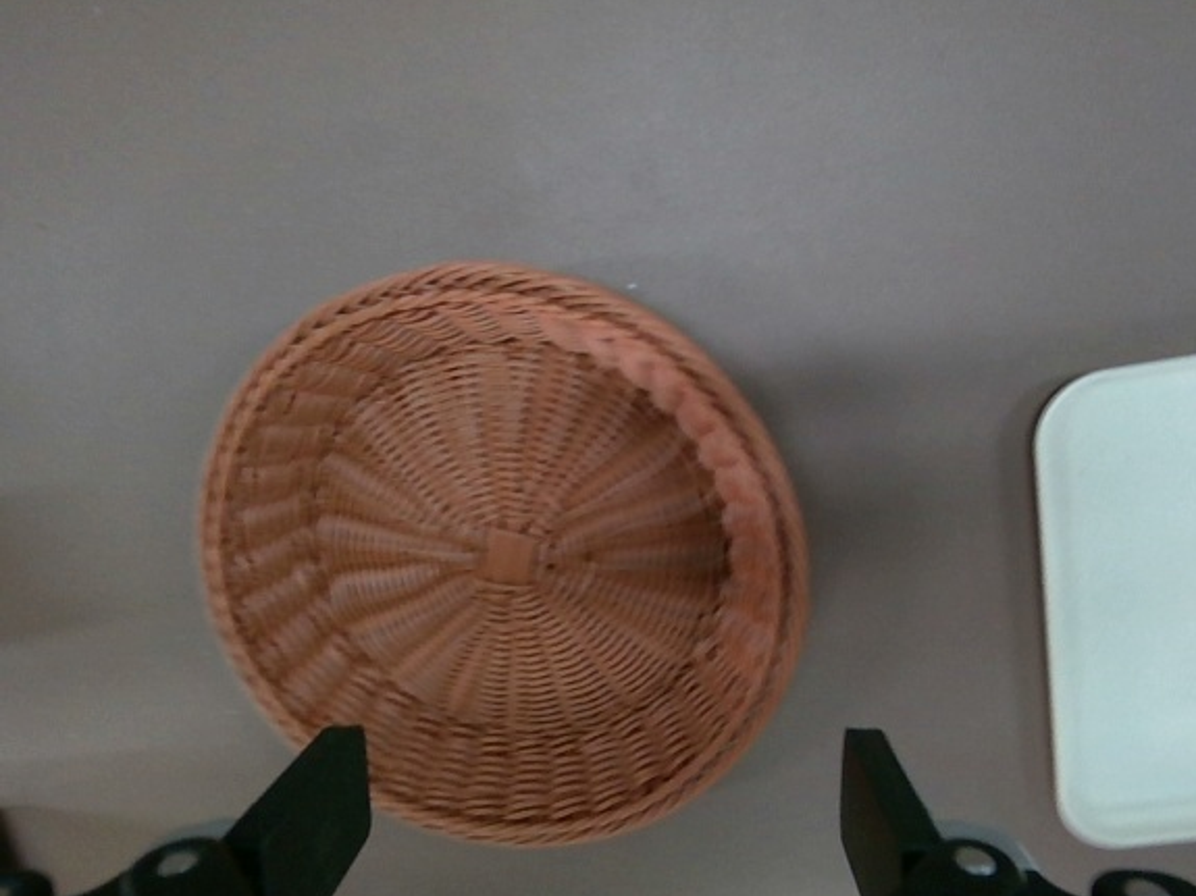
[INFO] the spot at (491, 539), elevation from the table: 1.6 centimeters
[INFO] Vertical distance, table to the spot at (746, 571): 2.8 centimeters
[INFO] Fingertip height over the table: 26.0 centimeters
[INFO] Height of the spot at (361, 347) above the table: 4.0 centimeters
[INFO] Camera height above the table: 40.4 centimeters
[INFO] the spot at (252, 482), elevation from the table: 4.2 centimeters
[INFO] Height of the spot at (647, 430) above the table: 1.5 centimeters
